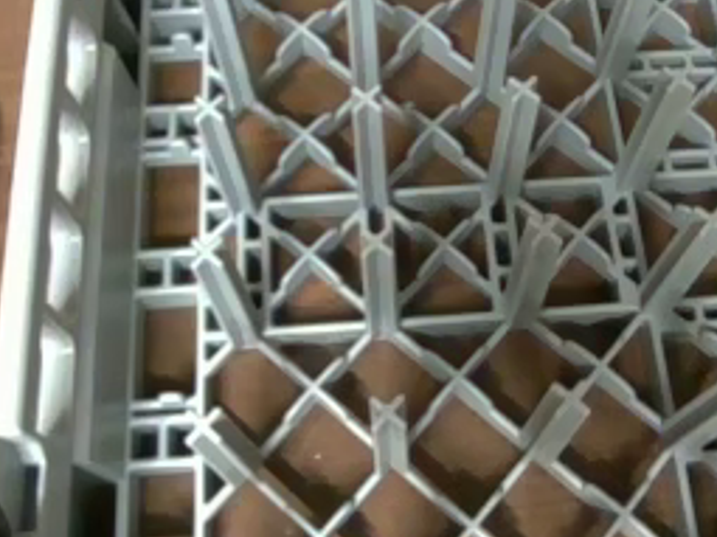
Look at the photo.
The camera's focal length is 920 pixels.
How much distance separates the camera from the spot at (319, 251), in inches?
The depth is 14.3 inches.
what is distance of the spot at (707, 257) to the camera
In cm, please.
Around 29.4 centimetres.
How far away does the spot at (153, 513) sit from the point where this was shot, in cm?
The spot at (153, 513) sits about 34.3 centimetres away.
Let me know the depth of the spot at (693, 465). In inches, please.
The camera is 13.1 inches from the spot at (693, 465).
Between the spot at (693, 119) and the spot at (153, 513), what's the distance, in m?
Around 0.267 metres.
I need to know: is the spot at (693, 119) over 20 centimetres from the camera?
Yes
